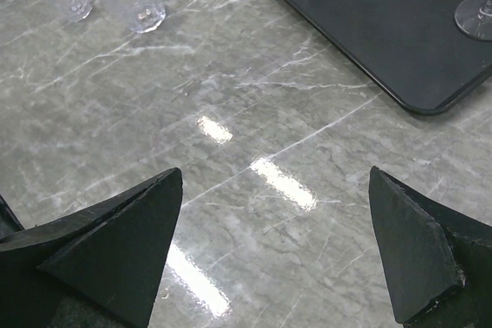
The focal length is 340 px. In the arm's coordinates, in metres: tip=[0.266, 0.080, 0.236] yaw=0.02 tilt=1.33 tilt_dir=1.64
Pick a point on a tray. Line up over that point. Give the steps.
Tray: at (396, 30)
Spot straight below the gripper: (318, 248)
Gap right in the picture: about 0.111 m
Gap up in the picture: about 0.270 m
Picture right, in the arm's axes = (cos(yaw), sin(yaw)) = (cos(0.02), sin(0.02)) = (1.000, 0.020)
Picture up, in the arm's axes = (-sin(yaw), cos(yaw)) = (-0.020, 1.000)
Move = gap right * picture right + gap up * picture up = 0.111 * (1.000, 0.020) + 0.270 * (-0.020, 1.000) = (0.106, 0.272) m
Target = tip + move = (0.266, 0.080) + (0.106, 0.272) = (0.372, 0.352) m
Distance to move = sqrt(0.106^2 + 0.272^2) = 0.292 m
Lined up to begin with (within 0.02 m)? 0.292 >= 0.02, so no
